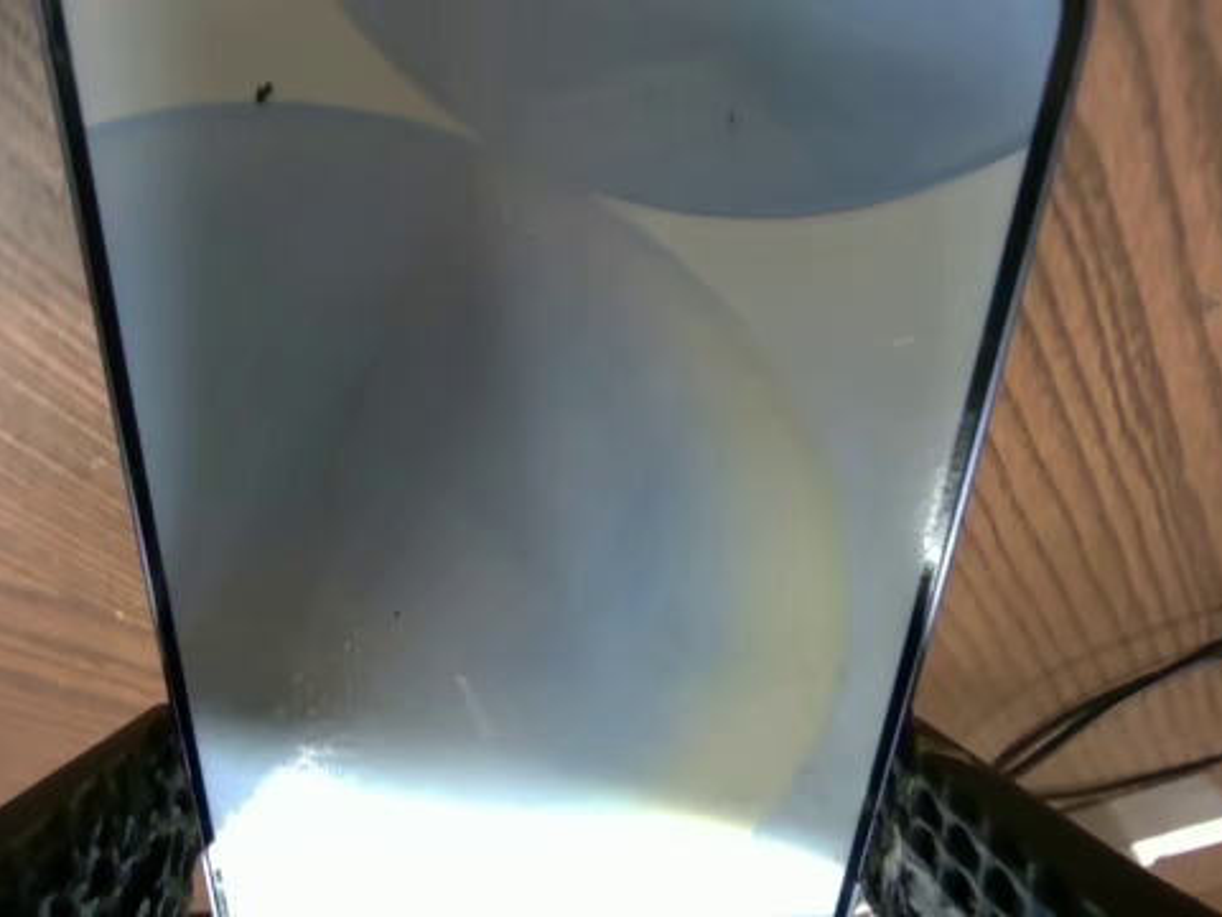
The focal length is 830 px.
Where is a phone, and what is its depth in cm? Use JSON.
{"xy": [556, 263], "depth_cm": 6.7}
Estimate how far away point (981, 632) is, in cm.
28.7
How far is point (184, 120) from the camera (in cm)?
6.3
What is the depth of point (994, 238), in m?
0.064
